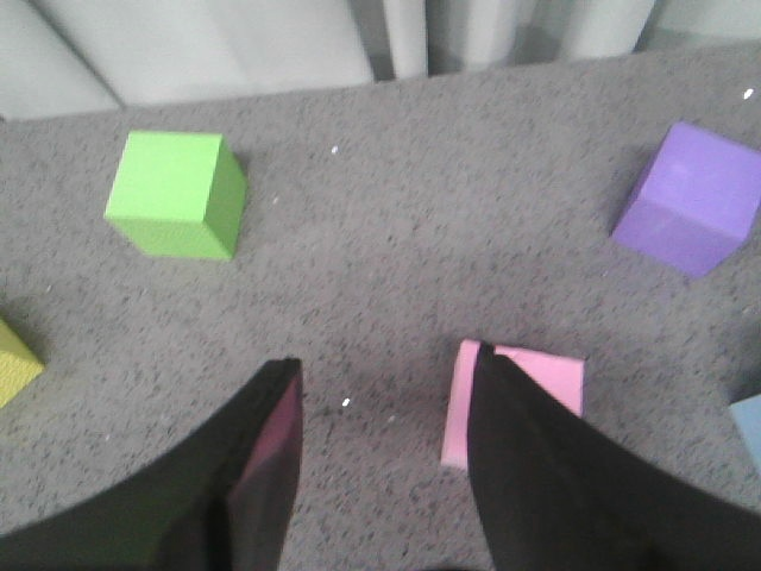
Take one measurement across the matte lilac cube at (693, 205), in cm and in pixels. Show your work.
True span ≈ 8.1 cm
Opposite edges: (667, 263), (724, 138)
Span in the image = √((724 - 667)² + (263 - 138)²) = 137 px
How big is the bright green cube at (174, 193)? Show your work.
True span ≈ 8.3 cm
Opposite edges: (112, 190), (244, 198)
Span in the image = √((244 - 112)² + (198 - 190)²) = 132 px
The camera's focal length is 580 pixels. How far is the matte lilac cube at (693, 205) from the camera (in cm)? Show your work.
Depth = focal length × true span / span in the image = 580 × 8.1 / 137 = 34.3 cm
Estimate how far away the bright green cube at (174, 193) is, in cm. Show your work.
Depth = focal length × true span / span in the image = 580 × 8.3 / 132 = 36.5 cm
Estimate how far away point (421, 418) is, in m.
0.349
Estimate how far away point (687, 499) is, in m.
0.068
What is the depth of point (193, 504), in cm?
6.6
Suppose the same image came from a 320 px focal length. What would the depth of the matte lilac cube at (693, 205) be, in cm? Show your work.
Depth = focal length × true span / span in the image = 320 × 8.1 / 137 = 18.9 cm
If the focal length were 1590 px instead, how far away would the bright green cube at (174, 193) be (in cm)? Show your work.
Depth = focal length × true span / span in the image = 1590 × 8.3 / 132 = 100.0 cm
